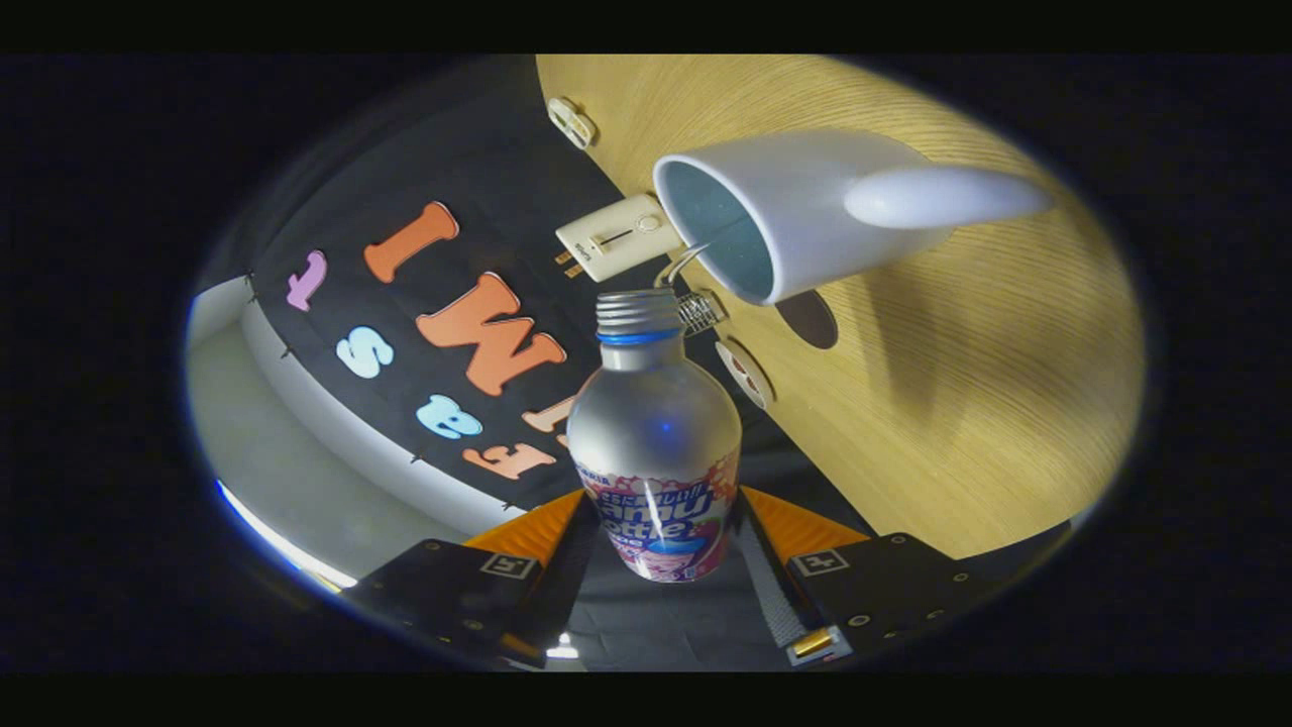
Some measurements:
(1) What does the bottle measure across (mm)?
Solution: 63mm
